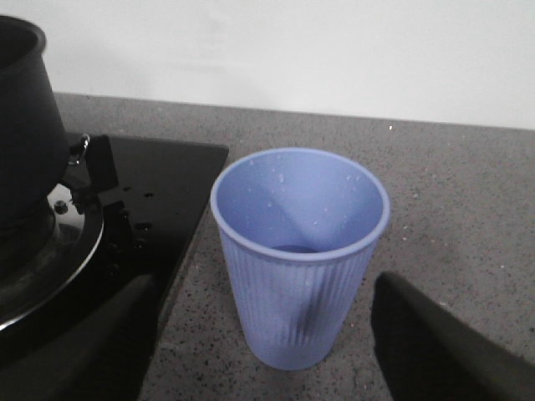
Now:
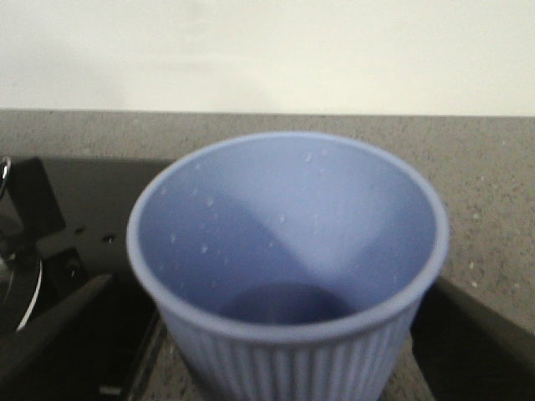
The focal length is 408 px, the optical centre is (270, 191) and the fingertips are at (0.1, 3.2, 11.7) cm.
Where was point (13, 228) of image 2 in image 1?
[80, 184]
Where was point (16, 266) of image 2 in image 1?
[85, 209]
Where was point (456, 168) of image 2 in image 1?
[408, 161]
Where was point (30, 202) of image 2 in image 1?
[97, 166]
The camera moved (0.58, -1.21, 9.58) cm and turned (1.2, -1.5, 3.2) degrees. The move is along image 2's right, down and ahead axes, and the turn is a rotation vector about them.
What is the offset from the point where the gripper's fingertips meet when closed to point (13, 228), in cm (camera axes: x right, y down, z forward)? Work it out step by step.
In image 1: (80, 184)
Lens distortion: small
Corrected for the turn = (80, 184) rotated by (-1.2, 1.5, -3.2) degrees = (93, 203)
Shift in x = 93 - 13 = 80 px
Pixels from centre = 93 - 270 = -177 px
Depth = (focal length * move right - pixels from centre * move ahead) / shift = (408 * 0.58 - (-177) * 9.58) / 80 = (236.64 - (-1695.66)) / 80 = 1932.3 / 80 = 24.2 cm
Right of the camera ≈ -15.0 cm
Down from the camera ≈ 2.2 cm
Offset = (right, down, depth) - fingertips = (-15.0, 2.2, 24.2) - (0.1, 3.2, 11.7) = (-15.1, -1.0, 12.5) cm
Would closing now pinch that exact spot? no
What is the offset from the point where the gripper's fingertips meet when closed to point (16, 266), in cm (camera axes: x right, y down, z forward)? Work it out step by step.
In image 1: (85, 209)
Lens distortion: small
Corrected for the turn = (85, 209) rotated by (-1.2, 1.5, -3.2) degrees = (99, 227)
Shift in x = 99 - 16 = 83 px
Pixels from centre = 99 - 270 = -171 px
Depth = (focal length * move right - pixels from centre * move ahead) / shift = (408 * 0.58 - (-171) * 9.58) / 83 = (236.64 - (-1638.18)) / 83 = 1874.82 / 83 = 22.6 cm
Right of the camera = (x - centre x) * depth / focal length = (16 - 270) * 22.6 / 408 = -14.1 cm
Down from the camera = (y - centre y) * depth / focal length = (266 - 191) * 22.6 / 408 = 4.2 cm
Offset = (right, down, depth) - fingertips = (-14.1, 4.2, 22.6) - (0.1, 3.2, 11.7) = (-14.2, 1.0, 10.9) cm
Would closing now pinch that exact spot? no
